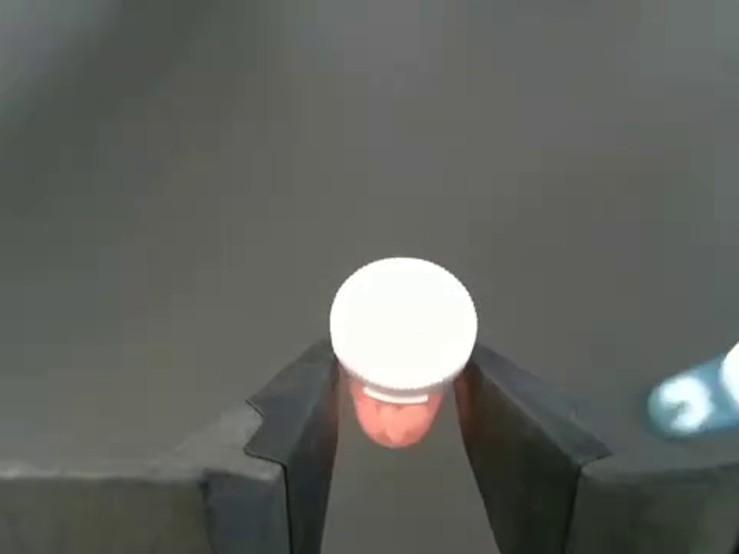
### What distance separates the surface at (287, 510) from the camera?
About 0.062 metres.

### What depth would a depth sensor at the camera report for the pink bottle at (394, 414)?
About 0.095 metres.

### Tell me how far into the scene the surface at (280, 178) sits, measured from the camera.
About 0.273 metres.

